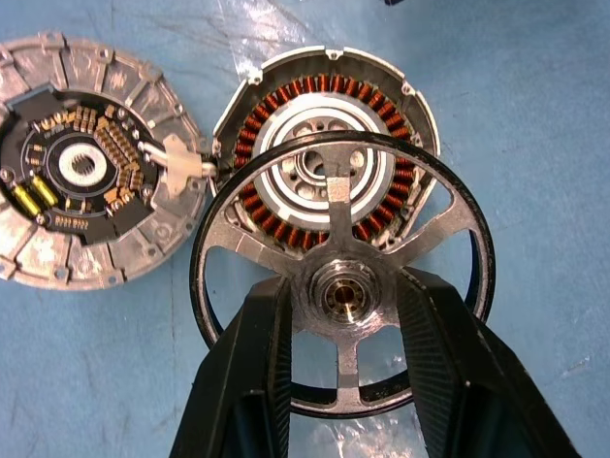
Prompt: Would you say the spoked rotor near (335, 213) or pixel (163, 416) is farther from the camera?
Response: pixel (163, 416)

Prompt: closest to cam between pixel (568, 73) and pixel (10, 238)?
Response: pixel (10, 238)

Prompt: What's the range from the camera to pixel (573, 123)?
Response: 17.5 centimetres

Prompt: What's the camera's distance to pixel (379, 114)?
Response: 14.8 centimetres

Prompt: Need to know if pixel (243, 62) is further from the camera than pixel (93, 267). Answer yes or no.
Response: yes

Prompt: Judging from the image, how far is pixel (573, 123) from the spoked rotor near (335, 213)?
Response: 14.9 centimetres

